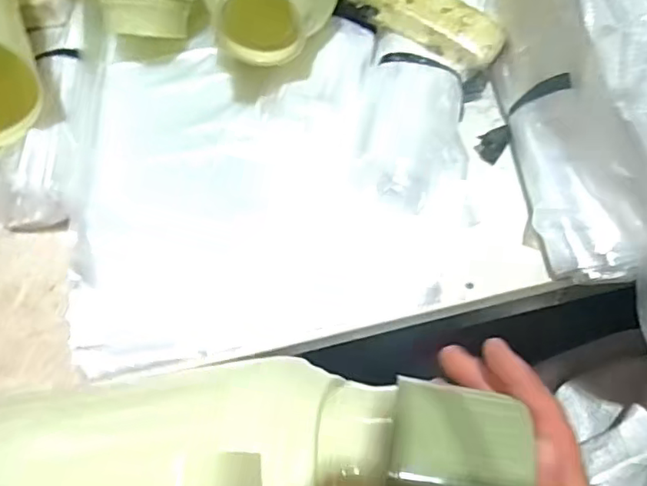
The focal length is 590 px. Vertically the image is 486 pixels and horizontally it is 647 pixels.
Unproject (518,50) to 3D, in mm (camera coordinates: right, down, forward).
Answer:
(195, -193, 585)

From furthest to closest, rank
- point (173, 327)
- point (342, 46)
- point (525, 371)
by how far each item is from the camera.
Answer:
point (342, 46) → point (173, 327) → point (525, 371)

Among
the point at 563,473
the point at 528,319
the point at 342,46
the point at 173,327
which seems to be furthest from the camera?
the point at 528,319

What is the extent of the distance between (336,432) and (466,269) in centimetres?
29.0

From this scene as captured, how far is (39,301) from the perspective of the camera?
0.54 metres

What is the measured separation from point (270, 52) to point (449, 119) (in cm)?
17.2

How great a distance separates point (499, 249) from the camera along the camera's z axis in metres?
0.53

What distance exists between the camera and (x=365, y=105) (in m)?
0.54

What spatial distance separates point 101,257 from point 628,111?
450 mm

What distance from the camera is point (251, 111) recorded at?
22.76 inches

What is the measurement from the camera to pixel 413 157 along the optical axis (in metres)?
0.51

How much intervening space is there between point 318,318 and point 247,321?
62mm

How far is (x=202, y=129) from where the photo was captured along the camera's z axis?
0.59 m

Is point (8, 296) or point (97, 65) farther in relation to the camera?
point (97, 65)

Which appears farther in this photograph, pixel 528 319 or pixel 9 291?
pixel 528 319

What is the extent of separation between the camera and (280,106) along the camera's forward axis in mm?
558

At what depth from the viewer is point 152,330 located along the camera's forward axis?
20.29 inches

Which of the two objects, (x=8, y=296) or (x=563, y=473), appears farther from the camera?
(x=8, y=296)

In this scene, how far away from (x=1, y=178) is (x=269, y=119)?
9.40 inches

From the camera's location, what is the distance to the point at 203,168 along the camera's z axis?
55.6cm

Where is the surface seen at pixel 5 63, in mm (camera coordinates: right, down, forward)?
(-293, -166, 568)

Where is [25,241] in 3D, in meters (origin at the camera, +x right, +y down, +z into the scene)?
(-0.278, -0.001, 0.570)

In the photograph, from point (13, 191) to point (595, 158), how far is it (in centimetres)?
49.6
